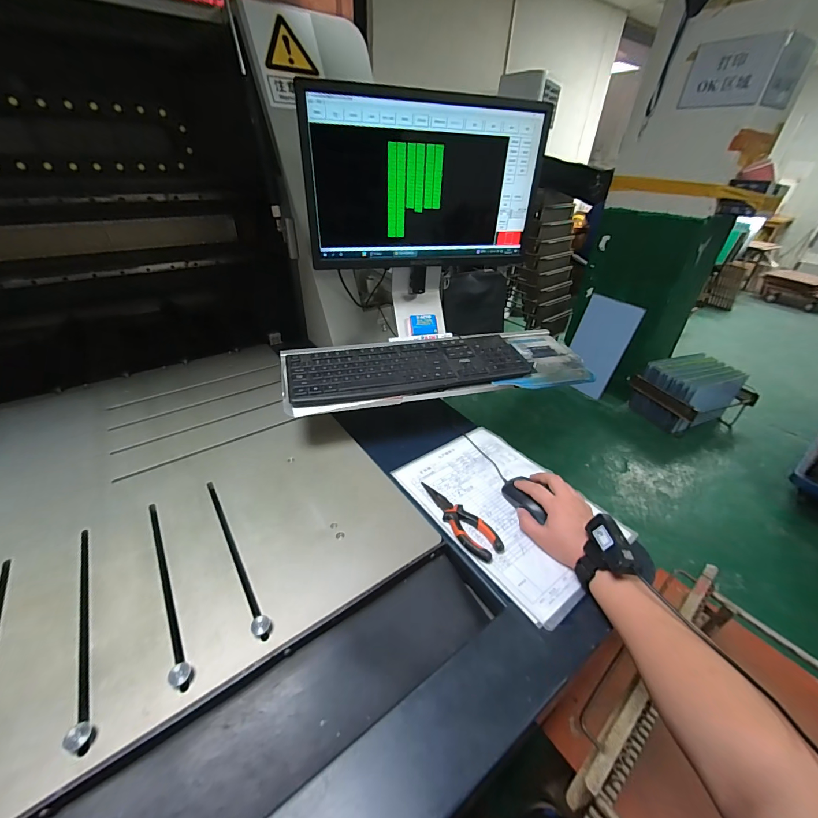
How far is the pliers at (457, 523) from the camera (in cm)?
53.1
